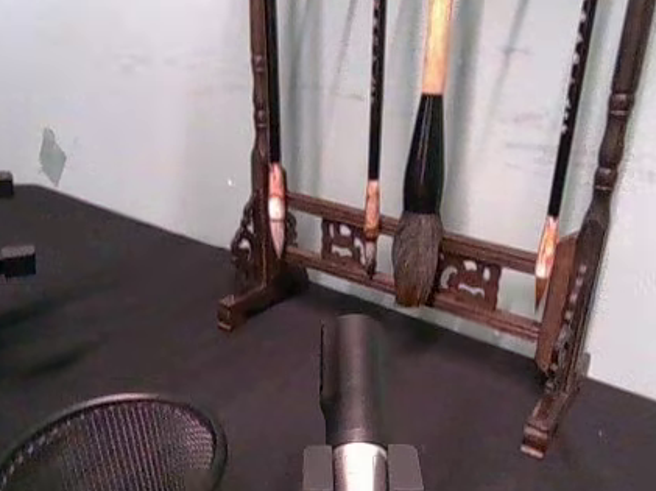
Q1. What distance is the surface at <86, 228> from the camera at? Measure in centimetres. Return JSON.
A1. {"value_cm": 69.8}

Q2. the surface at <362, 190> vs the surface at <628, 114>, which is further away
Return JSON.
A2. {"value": "surface at <362, 190>"}

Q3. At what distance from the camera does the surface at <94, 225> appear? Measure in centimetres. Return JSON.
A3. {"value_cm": 70.3}

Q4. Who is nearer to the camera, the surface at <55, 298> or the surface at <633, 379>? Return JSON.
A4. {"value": "surface at <633, 379>"}

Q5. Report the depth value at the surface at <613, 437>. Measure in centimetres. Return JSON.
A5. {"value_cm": 37.3}

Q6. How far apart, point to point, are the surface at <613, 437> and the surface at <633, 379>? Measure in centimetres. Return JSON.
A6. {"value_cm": 5.7}

